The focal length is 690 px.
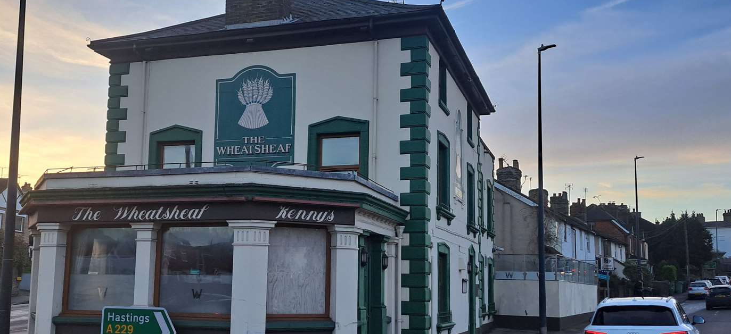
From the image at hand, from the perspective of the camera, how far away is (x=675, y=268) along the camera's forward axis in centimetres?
6810

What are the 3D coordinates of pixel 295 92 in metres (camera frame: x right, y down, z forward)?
(-1.70, -1.81, 16.72)

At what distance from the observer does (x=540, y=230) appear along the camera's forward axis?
2537 cm

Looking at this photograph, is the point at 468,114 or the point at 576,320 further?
the point at 576,320

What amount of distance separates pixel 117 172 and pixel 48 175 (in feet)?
5.17

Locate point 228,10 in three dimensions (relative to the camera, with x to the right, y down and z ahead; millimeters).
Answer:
(-3603, -4093, 17954)

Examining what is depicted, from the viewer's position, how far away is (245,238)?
40.1 feet

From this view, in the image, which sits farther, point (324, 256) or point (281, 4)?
point (281, 4)

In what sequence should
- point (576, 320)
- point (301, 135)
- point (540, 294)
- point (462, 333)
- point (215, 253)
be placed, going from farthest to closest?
point (576, 320) → point (540, 294) → point (462, 333) → point (301, 135) → point (215, 253)

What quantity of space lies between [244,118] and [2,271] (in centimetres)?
639

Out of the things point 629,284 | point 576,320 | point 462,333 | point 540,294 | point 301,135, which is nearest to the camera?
point 301,135

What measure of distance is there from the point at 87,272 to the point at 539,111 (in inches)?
749

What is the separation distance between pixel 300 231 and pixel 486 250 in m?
13.9

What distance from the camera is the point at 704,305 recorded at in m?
47.2

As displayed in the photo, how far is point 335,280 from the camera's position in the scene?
13.0 metres

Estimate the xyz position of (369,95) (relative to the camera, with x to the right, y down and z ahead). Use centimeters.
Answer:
(9, -168, 1636)

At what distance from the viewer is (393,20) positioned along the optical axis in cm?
1600

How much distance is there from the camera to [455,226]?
19.6 m

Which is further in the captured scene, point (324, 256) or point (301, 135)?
point (301, 135)

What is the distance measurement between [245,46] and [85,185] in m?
5.80

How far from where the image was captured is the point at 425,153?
1578cm

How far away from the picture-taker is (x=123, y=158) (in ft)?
57.0

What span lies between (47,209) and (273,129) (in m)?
5.58
